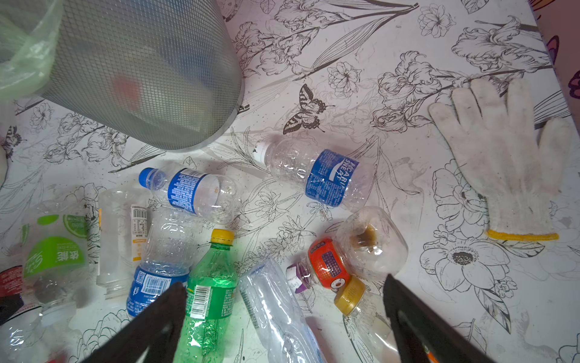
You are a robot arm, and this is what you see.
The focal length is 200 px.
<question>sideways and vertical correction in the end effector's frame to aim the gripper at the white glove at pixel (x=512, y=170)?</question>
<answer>30.1 cm to the right and 2.5 cm down.</answer>
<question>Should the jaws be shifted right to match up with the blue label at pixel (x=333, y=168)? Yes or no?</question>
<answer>Yes.</answer>
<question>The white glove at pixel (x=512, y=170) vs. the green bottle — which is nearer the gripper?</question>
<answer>The green bottle.</answer>
